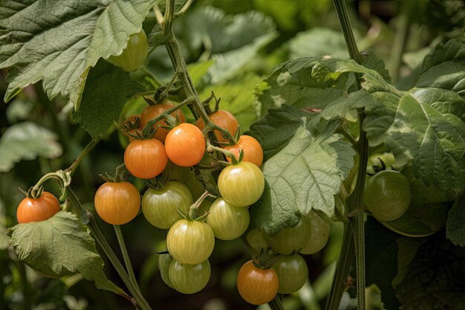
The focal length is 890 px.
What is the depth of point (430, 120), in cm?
52.1
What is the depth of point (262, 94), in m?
0.623
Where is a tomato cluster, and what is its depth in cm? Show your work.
Location: (187, 189)
Edges: (171, 102), (199, 290)
Apparent span = sqrt((199 - 171)^2 + (290 - 102)^2) = 190 px
Actual span ≈ 11.3 cm
Distance from the camera = focal length * actual span / apparent span = 890 * 11.3 / 190 = 52.9 cm
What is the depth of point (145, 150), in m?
0.522
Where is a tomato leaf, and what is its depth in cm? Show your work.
Location: (62, 248)
Edges: (14, 226), (125, 294)
Apparent span = sqrt((125 - 14)^2 + (294 - 226)^2) = 130 px
Actual span ≈ 8.2 cm
Distance from the camera = focal length * actual span / apparent span = 890 * 8.2 / 130 = 56.1 cm
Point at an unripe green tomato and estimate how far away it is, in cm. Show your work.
Location: (388, 195)
Edges: (383, 221), (392, 170)
Apparent span = sqrt((392 - 383)^2 + (221 - 170)^2) = 52 px
Actual span ≈ 3.3 cm
Distance from the camera = focal length * actual span / apparent span = 890 * 3.3 / 52 = 56.5 cm
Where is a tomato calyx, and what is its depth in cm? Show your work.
Location: (116, 175)
Edges: (100, 178), (128, 171)
Apparent span = sqrt((128 - 100)^2 + (178 - 171)^2) = 29 px
Actual span ≈ 1.7 cm
Distance from the camera = focal length * actual span / apparent span = 890 * 1.7 / 29 = 52.2 cm
